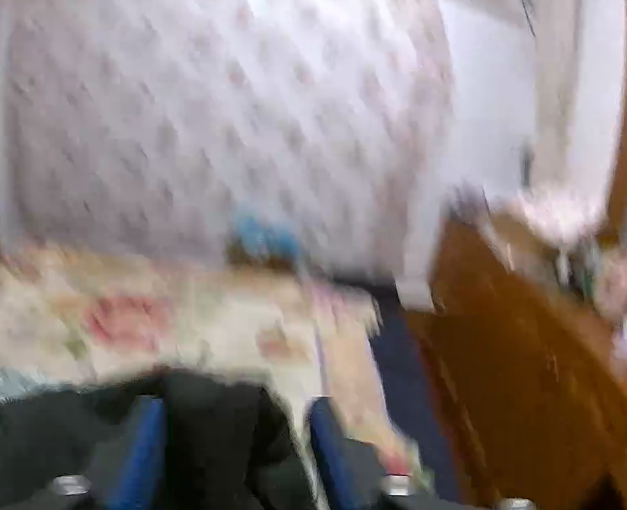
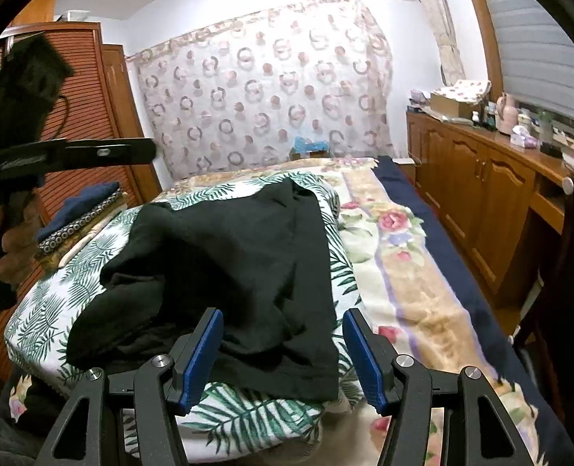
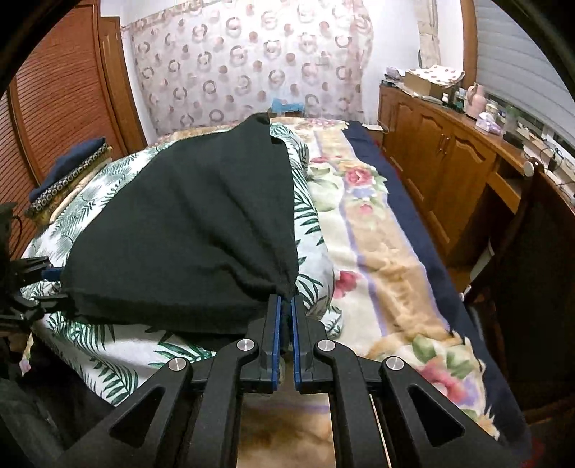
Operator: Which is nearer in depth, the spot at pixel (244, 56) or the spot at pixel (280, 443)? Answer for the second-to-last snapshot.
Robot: The spot at pixel (280, 443)
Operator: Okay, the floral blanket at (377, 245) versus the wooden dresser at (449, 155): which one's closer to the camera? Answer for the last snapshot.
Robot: The floral blanket
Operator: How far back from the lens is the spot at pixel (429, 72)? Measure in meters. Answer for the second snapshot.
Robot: Approx. 1.57 m
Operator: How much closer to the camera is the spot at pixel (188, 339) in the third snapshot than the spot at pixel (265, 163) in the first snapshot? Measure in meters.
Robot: 1.85 m
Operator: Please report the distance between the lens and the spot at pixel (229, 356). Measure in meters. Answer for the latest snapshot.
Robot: Approx. 0.07 m
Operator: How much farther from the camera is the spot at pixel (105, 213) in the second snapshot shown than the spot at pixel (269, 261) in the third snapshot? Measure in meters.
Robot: 0.36 m
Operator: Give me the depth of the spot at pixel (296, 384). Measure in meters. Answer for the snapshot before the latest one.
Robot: Approx. 0.15 m
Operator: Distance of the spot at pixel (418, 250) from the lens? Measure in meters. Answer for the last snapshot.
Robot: Approx. 0.52 m
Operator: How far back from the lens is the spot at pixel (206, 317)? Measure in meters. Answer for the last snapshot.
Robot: Approx. 0.15 m
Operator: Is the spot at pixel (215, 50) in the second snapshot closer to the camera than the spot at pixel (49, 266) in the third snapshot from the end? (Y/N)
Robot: N
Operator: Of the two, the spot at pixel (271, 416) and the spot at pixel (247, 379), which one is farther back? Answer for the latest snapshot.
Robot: The spot at pixel (271, 416)
